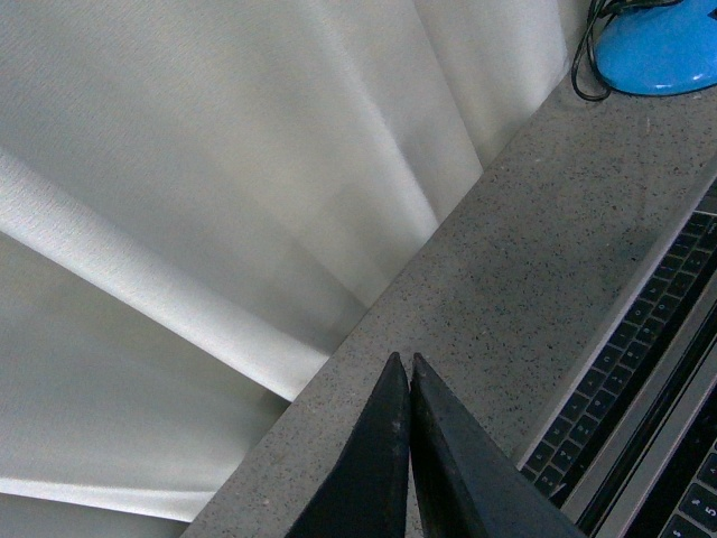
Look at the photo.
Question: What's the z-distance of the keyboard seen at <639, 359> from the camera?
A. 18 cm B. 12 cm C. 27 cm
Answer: C

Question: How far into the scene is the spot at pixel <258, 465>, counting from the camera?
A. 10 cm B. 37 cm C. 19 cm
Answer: B

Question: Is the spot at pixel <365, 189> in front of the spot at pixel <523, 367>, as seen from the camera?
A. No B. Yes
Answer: A

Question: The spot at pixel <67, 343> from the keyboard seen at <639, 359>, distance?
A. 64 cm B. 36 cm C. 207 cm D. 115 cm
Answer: B

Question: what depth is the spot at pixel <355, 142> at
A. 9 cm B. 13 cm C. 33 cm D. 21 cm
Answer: C

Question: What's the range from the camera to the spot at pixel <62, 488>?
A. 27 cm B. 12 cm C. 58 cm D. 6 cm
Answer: A

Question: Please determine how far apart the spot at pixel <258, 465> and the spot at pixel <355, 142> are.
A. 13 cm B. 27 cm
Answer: B

